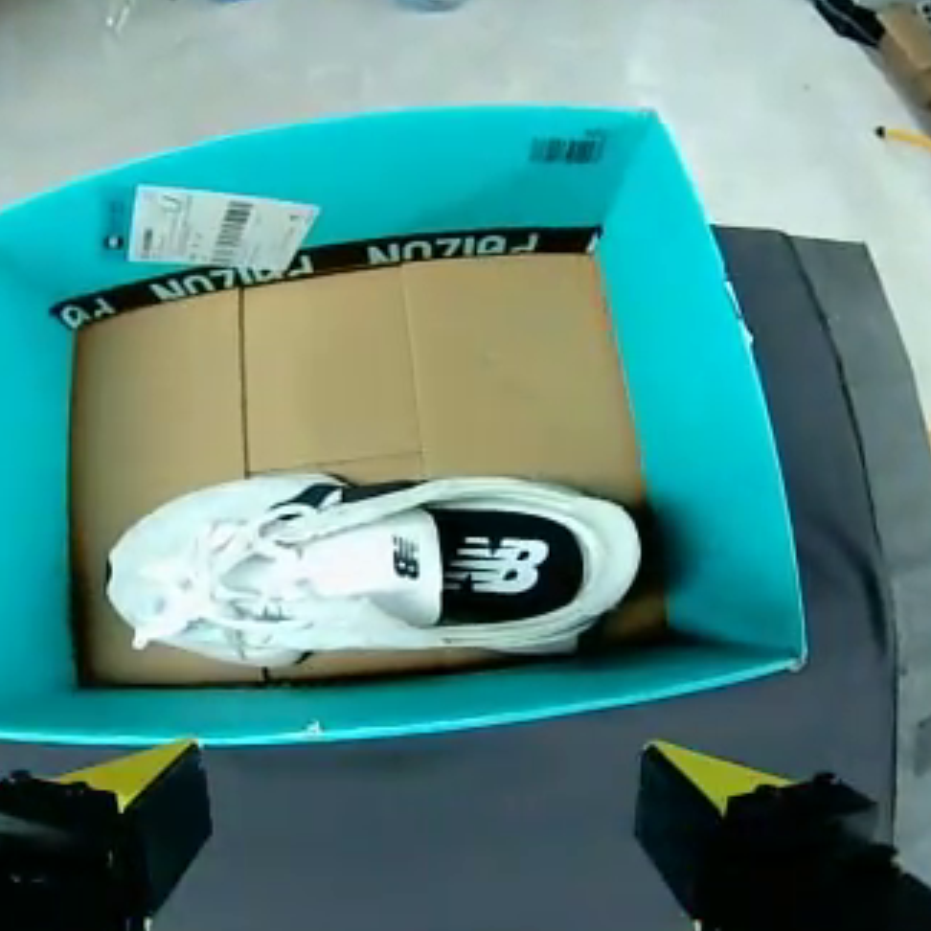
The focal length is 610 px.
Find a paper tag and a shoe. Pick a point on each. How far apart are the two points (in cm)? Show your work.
Paper tag: pixel (182, 225), depth ≈ 30.5 cm
Shoe: pixel (262, 570), depth ≈ 28.8 cm
Difference across the image ≈ 21.1 cm
Depth difference = 30.5 - 28.8 = 1.7 cm
Distance = sqrt(difference across the image^2 + depth difference^2) = sqrt(21.1^2 + 1.7^2) = 21.2 cm
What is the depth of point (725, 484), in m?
0.27
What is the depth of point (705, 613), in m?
0.30
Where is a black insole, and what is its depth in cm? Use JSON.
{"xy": [512, 564], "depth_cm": 31.7}
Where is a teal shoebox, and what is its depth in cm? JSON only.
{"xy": [308, 199], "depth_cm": 30.7}
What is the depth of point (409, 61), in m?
1.36
